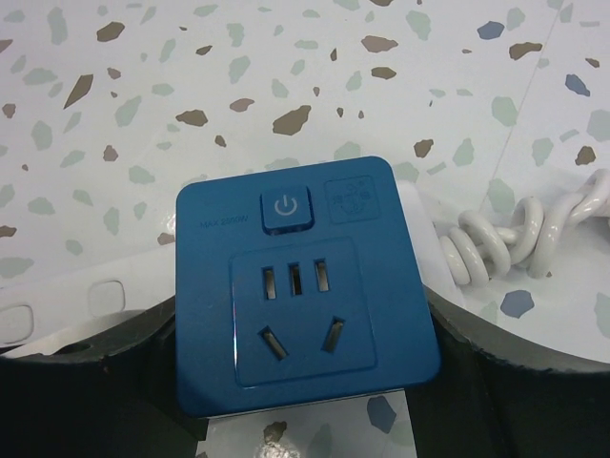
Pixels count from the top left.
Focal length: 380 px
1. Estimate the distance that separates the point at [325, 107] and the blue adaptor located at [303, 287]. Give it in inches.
5.4 inches
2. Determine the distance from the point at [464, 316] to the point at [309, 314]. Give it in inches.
1.6 inches
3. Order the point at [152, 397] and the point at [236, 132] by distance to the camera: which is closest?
the point at [152, 397]
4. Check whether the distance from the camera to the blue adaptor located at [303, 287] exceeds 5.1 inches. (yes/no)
no
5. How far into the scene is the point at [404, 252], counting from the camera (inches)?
3.7 inches
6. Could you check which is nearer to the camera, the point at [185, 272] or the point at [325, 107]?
the point at [185, 272]
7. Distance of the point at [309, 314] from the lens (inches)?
3.5 inches
